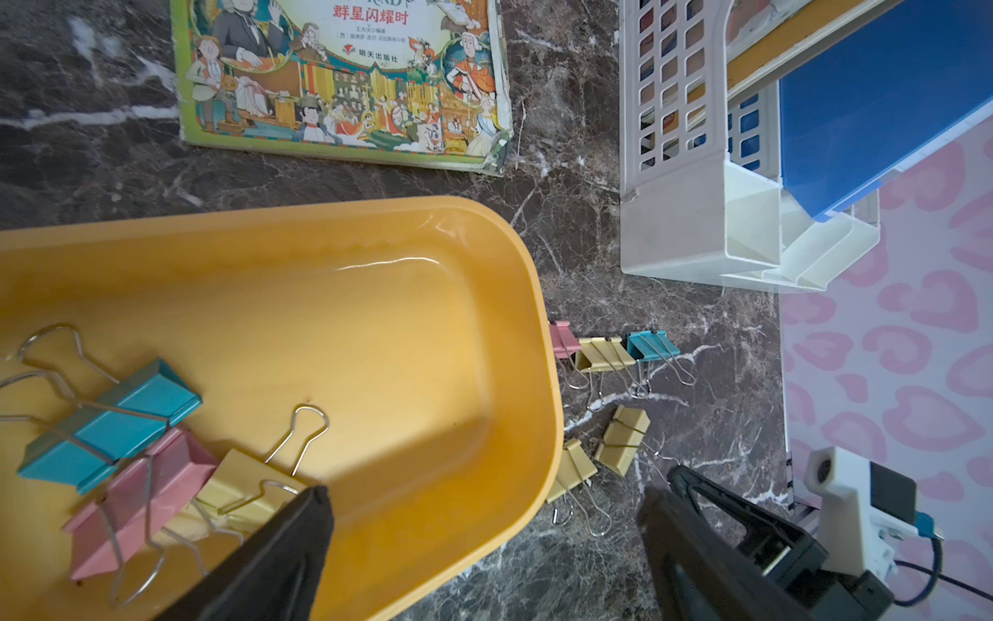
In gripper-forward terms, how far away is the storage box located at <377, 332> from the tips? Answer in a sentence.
The approach-axis offset between the TCP and the storage box located at <377, 332> is 11.8 cm.
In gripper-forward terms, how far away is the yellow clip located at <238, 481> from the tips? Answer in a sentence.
The approach-axis offset between the TCP and the yellow clip located at <238, 481> is 4.8 cm.
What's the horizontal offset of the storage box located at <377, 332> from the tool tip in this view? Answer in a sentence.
Relative to the jaws, the side-to-side position of the storage box located at <377, 332> is 6.4 cm to the left.
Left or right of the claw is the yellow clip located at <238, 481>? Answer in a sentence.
The yellow clip located at <238, 481> is positioned to the gripper's left.
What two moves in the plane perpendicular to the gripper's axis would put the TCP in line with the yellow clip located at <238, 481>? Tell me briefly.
Move 11.4 cm to the left and 5.1 cm down.
